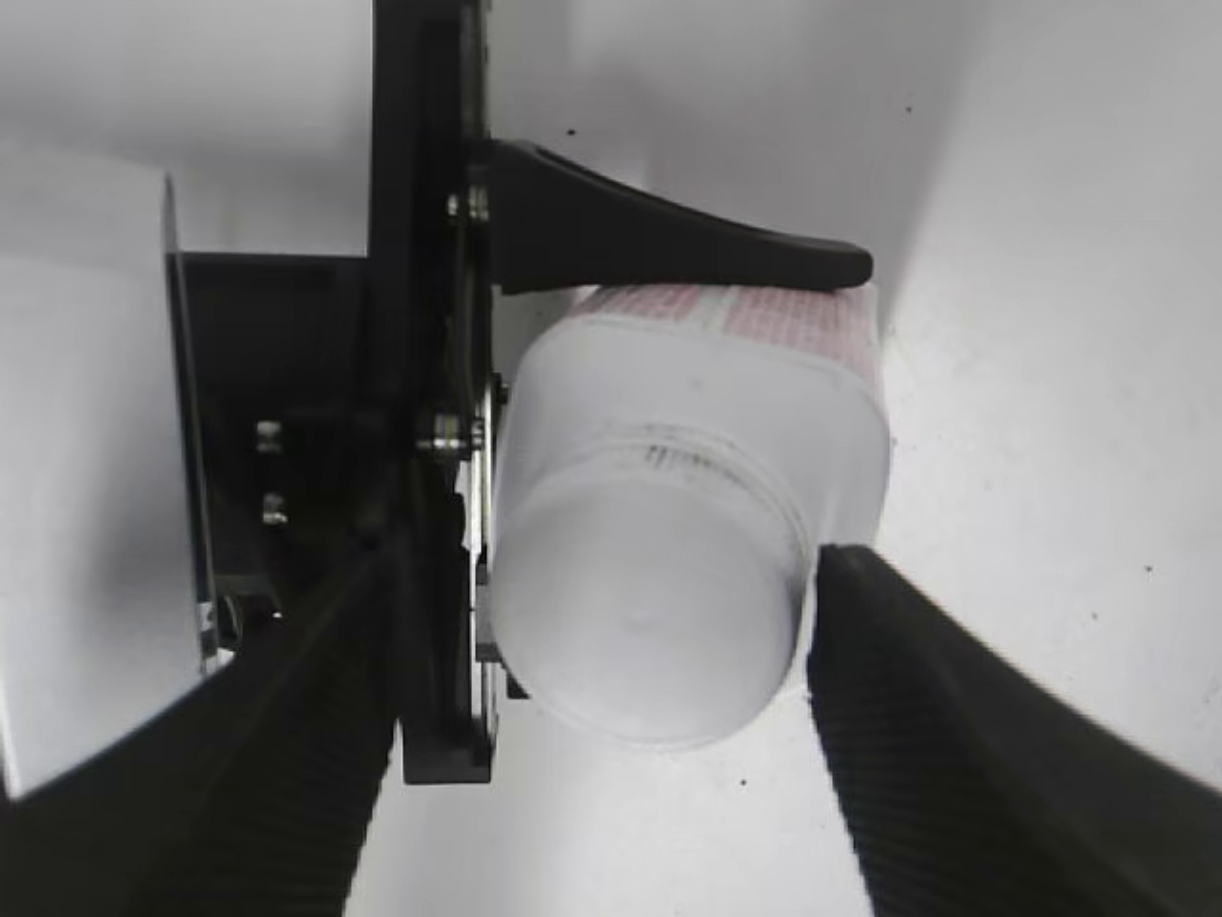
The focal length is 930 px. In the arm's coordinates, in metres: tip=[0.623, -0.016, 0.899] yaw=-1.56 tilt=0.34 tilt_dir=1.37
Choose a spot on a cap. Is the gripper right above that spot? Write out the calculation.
Cap: pixel (640, 612)
Where the gripper would land: (606, 619)
Offset right in the picture: about 0.006 m
Offset up in the picture: about 0.006 m
Picture right, in the arm's axes = (cos(yaw), sin(yaw)) = (cos(-1.56), sin(-1.56)) = (0.011, -1.000)
Picture up, in the arm's axes = (-sin(yaw), cos(yaw)) = (1.000, 0.011)
Move = offset right * picture right + offset up * picture up = 0.006 * (0.011, -1.000) + 0.006 * (1.000, 0.011) = (0.006, -0.006) m
Goal = tip + move = (0.623, -0.016) + (0.006, -0.006) = (0.629, -0.022) m
Length of the move = sqrt(0.006^2 + (-0.006)^2) = 0.008 m
Lined up (within 0.02 m)? 0.008 < 0.02, so yes
